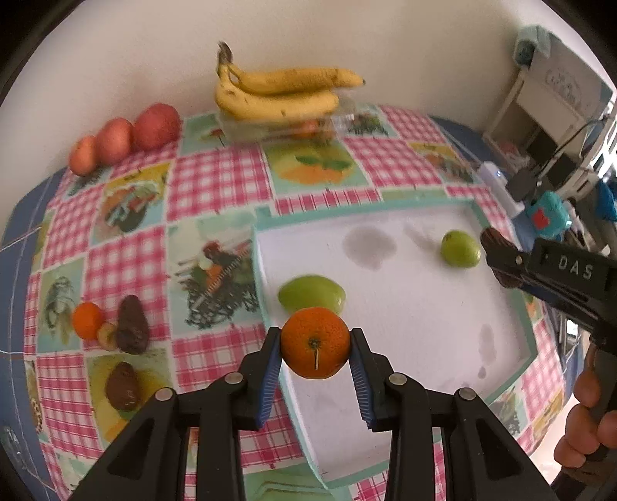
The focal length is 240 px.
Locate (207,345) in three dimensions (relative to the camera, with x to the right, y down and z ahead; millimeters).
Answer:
(-91, 64, 184)

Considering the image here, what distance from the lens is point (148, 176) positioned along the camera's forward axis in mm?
247

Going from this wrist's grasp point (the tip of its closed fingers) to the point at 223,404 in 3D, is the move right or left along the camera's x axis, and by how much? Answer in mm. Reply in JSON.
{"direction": "left", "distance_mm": 27}

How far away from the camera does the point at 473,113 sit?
424mm

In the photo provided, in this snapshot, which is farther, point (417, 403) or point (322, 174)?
point (322, 174)

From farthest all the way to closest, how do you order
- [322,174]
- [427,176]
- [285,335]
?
[427,176] > [322,174] > [285,335]

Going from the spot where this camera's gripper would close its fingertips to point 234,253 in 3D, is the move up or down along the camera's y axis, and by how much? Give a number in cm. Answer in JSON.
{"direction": "up", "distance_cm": 5.2}

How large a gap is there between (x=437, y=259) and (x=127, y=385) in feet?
1.10

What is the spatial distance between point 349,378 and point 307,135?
30.0cm

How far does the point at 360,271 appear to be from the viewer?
227 mm

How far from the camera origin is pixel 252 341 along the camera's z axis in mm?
191

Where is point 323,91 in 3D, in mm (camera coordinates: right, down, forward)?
(15, -253, 264)

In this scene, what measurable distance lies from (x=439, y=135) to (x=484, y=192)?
0.16 m

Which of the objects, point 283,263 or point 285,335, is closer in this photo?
point 285,335

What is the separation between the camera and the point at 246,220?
23.4 cm

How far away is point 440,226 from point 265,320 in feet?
0.78

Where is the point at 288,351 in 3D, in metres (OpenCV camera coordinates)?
(-0.011, 0.036, 0.102)

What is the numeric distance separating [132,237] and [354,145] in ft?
1.06

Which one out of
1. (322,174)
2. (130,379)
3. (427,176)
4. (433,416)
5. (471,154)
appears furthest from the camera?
(471,154)

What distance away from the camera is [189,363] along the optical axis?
0.573ft

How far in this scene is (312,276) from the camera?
0.606ft

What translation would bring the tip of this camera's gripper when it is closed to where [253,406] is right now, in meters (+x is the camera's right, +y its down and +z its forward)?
(-0.018, 0.008, -0.067)

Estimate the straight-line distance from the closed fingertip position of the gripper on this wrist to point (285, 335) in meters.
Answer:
0.03

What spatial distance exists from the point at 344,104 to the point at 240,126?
0.499 ft

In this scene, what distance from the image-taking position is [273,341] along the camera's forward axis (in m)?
0.10

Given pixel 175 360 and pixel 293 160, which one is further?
pixel 293 160

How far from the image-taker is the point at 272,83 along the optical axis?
0.23 m
